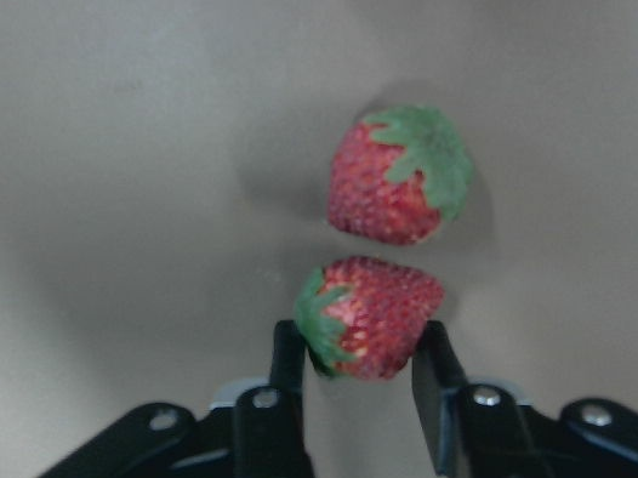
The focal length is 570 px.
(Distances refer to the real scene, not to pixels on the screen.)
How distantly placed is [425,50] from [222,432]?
0.097m

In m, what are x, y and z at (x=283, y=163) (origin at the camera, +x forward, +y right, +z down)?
(0.148, -0.009, -0.020)

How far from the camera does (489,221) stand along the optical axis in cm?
15.6

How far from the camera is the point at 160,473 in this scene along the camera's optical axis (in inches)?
4.00

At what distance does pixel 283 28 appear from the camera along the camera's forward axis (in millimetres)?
133

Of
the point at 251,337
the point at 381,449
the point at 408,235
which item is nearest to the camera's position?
the point at 408,235

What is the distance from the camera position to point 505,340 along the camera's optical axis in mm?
173

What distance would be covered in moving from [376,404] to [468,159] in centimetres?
8.7

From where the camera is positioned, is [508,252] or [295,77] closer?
[295,77]

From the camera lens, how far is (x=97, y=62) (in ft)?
0.447

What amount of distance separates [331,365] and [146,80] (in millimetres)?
83

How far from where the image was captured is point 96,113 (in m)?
0.142

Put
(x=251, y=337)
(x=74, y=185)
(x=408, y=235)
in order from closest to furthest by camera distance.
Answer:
(x=408, y=235) → (x=74, y=185) → (x=251, y=337)

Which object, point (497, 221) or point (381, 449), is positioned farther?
point (381, 449)

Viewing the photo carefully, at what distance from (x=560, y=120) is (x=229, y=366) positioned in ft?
0.387

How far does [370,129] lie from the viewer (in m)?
0.126

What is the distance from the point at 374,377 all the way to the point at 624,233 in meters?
0.082

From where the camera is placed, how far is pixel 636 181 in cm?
15.2

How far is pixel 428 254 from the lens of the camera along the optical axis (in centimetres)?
16.0

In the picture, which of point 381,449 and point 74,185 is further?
point 381,449

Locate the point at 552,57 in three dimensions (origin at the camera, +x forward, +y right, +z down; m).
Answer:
(0.137, 0.057, -0.044)

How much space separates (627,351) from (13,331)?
187 mm

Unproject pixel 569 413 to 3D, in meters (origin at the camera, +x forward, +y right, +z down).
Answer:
(0.110, 0.048, 0.034)
